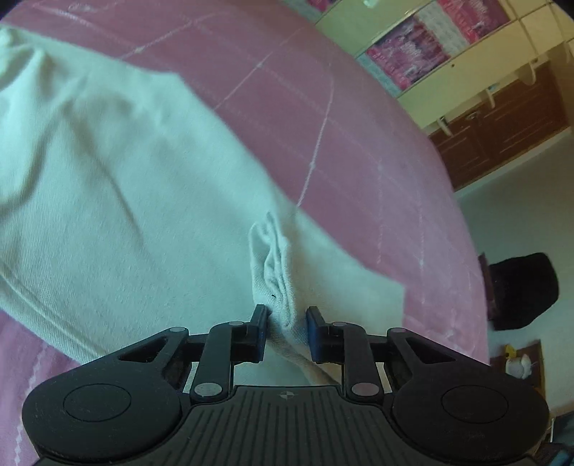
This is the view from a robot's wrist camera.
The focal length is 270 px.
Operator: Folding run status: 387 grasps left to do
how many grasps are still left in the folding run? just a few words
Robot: 387 grasps left
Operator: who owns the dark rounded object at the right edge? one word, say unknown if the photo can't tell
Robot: Unknown
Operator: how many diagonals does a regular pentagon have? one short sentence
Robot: A regular pentagon has five diagonals.
Operator: Quick one: the spot at pixel column 304, row 128 or the spot at pixel column 130, row 217, which is farther out from the camera? Tell me briefly.
Robot: The spot at pixel column 304, row 128, by depth.
Operator: How far is it from the spot at pixel column 80, row 222 over to the pink bed cover at column 323, row 108? Tell me briefly.
Robot: Around 16.9 inches.
Operator: Estimate the camera's range to the pink bed cover at column 323, row 108. Tell me briefly.
Robot: 17.1 inches.
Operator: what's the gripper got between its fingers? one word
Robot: Fabric
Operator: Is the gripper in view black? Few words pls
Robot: Yes, it's black
